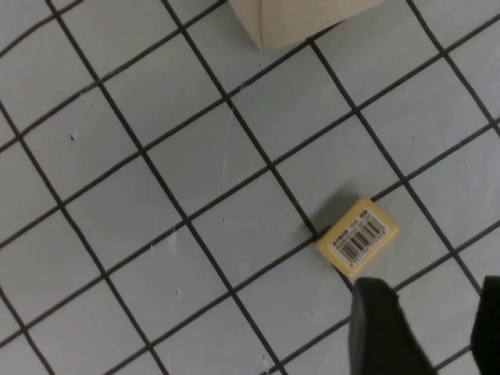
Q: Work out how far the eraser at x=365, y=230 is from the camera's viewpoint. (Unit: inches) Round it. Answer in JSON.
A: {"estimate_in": 11}
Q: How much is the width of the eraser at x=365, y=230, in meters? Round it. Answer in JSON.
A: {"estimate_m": 0.03}
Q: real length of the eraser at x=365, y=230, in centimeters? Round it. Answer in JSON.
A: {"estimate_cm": 4}
